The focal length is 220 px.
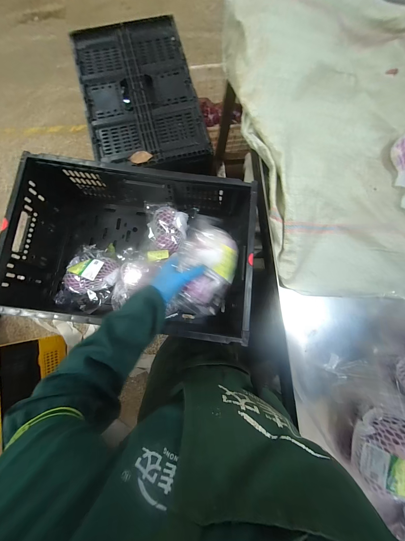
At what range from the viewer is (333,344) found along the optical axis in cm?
53.8

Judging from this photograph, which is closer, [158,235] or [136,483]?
[136,483]

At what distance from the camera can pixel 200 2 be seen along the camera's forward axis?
1.640 m

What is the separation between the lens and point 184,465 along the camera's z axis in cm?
19.7

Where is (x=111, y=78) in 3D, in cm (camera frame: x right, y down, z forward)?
(-32.8, -68.9, 79.8)

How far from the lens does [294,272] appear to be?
527 mm

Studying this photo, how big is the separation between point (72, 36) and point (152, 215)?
0.755 metres

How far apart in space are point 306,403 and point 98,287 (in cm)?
61.1

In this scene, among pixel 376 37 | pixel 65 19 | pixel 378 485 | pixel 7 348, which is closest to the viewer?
pixel 378 485

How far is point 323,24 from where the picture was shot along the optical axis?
57.0 cm

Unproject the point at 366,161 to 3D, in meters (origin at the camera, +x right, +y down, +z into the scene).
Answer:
(0.452, -0.301, 0.612)

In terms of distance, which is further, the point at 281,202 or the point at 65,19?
the point at 65,19

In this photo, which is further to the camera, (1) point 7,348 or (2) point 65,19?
(2) point 65,19

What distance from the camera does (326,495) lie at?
211 millimetres

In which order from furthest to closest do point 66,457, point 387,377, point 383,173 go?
point 383,173
point 387,377
point 66,457

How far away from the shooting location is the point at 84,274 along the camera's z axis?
63.6cm

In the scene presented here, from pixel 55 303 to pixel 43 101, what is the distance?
63.53 inches

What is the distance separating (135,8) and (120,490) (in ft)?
8.606

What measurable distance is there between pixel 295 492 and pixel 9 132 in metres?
2.140

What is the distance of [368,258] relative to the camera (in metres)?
0.568

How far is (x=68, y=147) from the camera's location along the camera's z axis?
1478 millimetres

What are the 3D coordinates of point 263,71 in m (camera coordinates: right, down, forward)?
(0.153, -0.501, 0.559)

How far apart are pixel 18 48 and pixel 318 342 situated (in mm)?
2612
